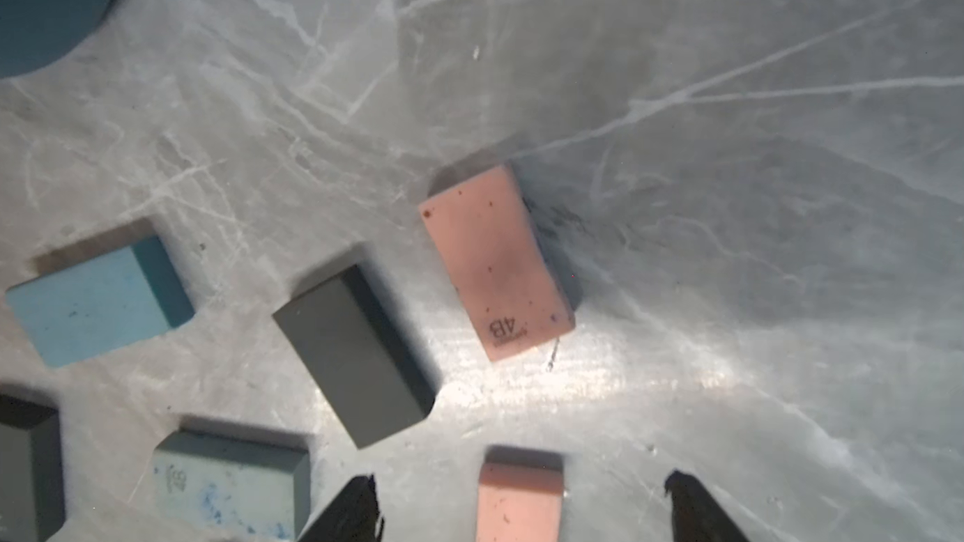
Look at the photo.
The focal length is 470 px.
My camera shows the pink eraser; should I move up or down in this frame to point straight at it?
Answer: down
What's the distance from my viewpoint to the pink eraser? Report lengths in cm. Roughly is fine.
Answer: about 14 centimeters
